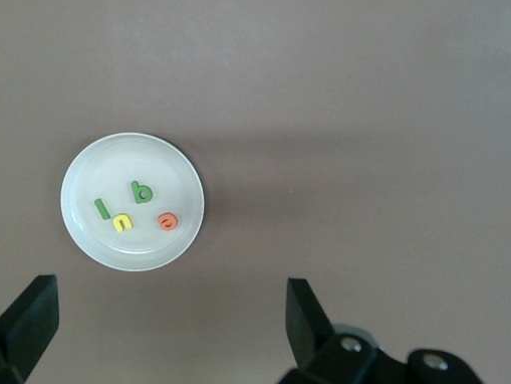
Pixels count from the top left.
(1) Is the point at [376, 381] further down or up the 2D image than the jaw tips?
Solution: Down.
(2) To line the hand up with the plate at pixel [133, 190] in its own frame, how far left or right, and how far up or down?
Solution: Left 82 mm and down 50 mm.
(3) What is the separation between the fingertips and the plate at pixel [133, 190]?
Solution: 395 mm.
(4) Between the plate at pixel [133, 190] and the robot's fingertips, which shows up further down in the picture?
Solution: The robot's fingertips.
